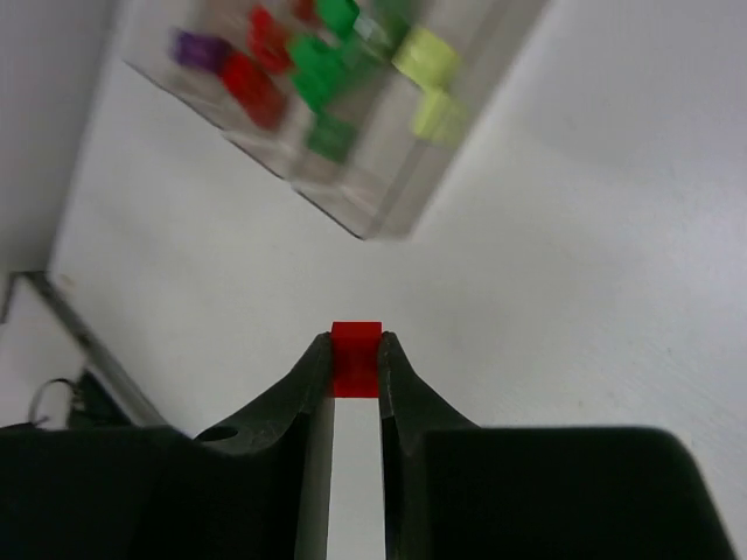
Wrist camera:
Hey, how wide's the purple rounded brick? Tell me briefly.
To grasp the purple rounded brick, the gripper must open about 30 mm.
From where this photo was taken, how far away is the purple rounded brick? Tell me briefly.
In this image, the depth of the purple rounded brick is roughly 421 mm.
